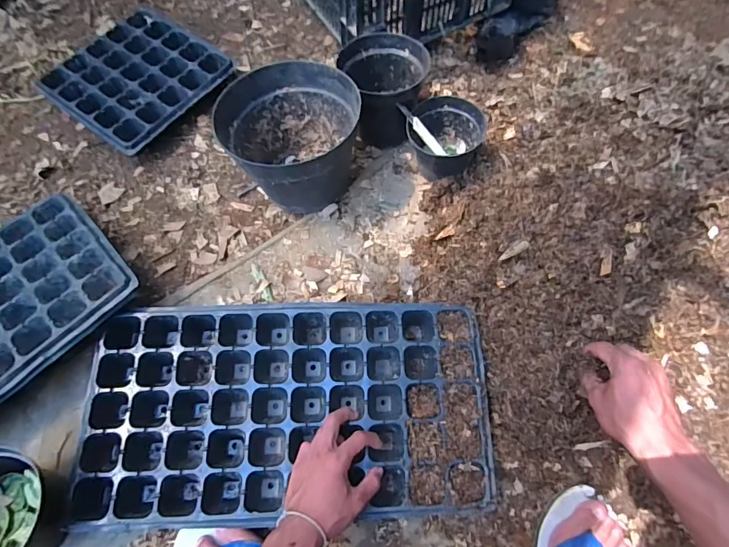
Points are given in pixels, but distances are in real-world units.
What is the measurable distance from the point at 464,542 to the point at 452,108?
673 millimetres

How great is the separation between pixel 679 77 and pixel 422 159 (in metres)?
0.572

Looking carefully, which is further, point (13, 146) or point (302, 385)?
point (13, 146)

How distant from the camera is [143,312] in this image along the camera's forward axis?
617 millimetres

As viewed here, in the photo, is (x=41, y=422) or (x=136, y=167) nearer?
(x=41, y=422)

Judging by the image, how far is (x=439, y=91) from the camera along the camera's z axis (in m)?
0.872

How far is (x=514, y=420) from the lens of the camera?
1.860 feet

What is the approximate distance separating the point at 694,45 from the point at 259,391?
1.181 meters

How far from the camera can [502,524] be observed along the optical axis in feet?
1.803

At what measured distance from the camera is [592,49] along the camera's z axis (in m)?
0.941

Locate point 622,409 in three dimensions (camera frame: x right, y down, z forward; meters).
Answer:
(0.268, 0.141, 0.424)

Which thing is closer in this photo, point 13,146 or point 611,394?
point 611,394

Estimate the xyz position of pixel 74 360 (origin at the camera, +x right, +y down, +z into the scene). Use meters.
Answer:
(-0.419, 0.127, 0.636)

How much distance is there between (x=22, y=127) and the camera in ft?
2.790

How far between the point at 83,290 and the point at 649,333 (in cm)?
76.6

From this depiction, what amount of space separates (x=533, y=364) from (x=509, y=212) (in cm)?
22.7

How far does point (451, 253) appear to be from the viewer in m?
0.667

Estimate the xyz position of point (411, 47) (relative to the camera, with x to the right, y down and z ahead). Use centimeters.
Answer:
(8.4, -39.6, 75.0)

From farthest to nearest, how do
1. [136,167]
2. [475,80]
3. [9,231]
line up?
[475,80], [136,167], [9,231]

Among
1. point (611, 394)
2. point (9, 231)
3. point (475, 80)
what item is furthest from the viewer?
point (475, 80)

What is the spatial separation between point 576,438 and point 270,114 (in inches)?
27.30

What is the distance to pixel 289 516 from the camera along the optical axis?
0.469 m

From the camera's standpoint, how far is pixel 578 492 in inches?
21.30
